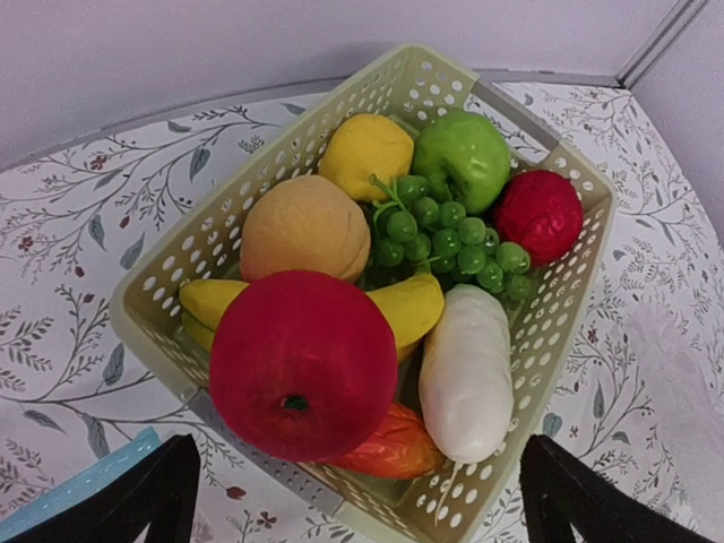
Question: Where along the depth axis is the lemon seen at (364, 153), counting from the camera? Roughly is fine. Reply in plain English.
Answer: Seen from the camera, the lemon seen at (364, 153) lies at a depth of 0.24 metres.

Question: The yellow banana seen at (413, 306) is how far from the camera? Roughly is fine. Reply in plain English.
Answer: The yellow banana seen at (413, 306) sits 0.20 metres from the camera.

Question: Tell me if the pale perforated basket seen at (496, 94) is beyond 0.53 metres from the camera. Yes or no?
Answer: no

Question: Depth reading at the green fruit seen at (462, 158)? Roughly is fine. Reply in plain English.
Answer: The camera's distance to the green fruit seen at (462, 158) comes out to 0.25 metres.

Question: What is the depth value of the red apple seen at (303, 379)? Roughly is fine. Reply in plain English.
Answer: The photo places the red apple seen at (303, 379) at a depth of 0.12 metres.

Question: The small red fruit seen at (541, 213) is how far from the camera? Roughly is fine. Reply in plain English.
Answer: From the viewpoint of this photo, the small red fruit seen at (541, 213) is 0.25 metres away.

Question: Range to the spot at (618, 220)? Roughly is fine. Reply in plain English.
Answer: The photo places the spot at (618, 220) at a depth of 0.36 metres.

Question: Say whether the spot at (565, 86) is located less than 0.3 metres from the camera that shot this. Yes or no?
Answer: no

